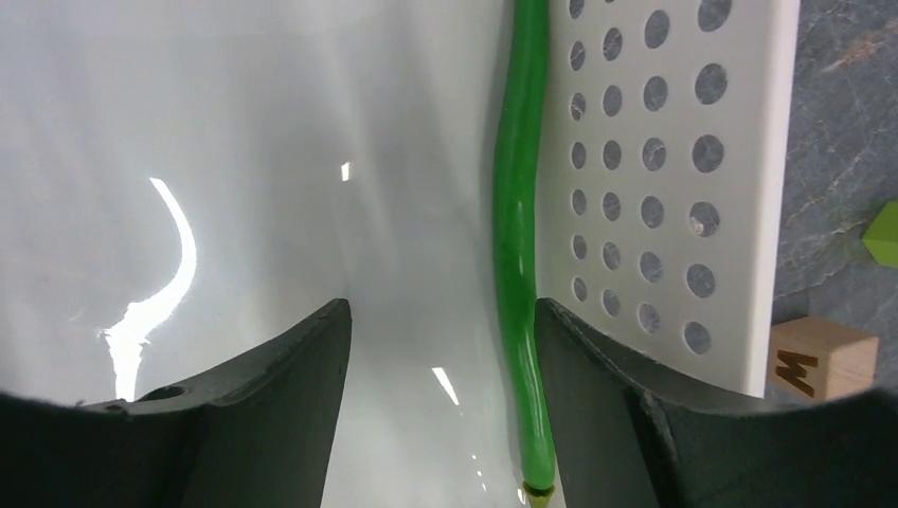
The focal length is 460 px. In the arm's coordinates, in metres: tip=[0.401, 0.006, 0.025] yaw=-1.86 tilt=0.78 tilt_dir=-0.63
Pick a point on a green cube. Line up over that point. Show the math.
Green cube: pixel (880, 237)
Where the gripper would land: (430, 296)
Gap right in the picture ≈ 0.231 m
Gap up in the picture ≈ 0.011 m
Picture right, in the arm's axes = (cos(yaw), sin(yaw)) = (cos(-1.86), sin(-1.86)) = (-0.285, -0.958)
Picture up, in the arm's axes = (-sin(yaw), cos(yaw)) = (0.958, -0.285)
Move = gap right × picture right + gap up × picture up = 0.231 × (-0.285, -0.958) + 0.011 × (0.958, -0.285) = (-0.055, -0.224) m
Target = tip + move = (0.401, 0.006) + (-0.055, -0.224) = (0.346, -0.218) m
Length of the move = √((-0.055)² + (-0.224)²) = 0.231 m
Lined up already (within 0.02 m)? 0.231 ≥ 0.02, so no
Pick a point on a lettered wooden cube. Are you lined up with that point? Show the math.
Lettered wooden cube: pixel (821, 362)
Where the gripper would land: (430, 296)
Gap right in the picture ≈ 0.172 m
Gap up in the picture ≈ -0.039 m
Picture right, in the arm's axes = (cos(yaw), sin(yaw)) = (cos(-1.86), sin(-1.86)) = (-0.285, -0.958)
Picture up, in the arm's axes = (-sin(yaw), cos(yaw)) = (0.958, -0.285)
Move = gap right × picture right + gap up × picture up = 0.172 × (-0.285, -0.958) + (-0.039) × (0.958, -0.285) = (-0.086, -0.154) m
Target = tip + move = (0.401, 0.006) + (-0.086, -0.154) = (0.315, -0.148) m
Length of the move = √((-0.086)² + (-0.154)²) = 0.176 m
Lined up (within 0.02 m)? 0.176 ≥ 0.02, so no
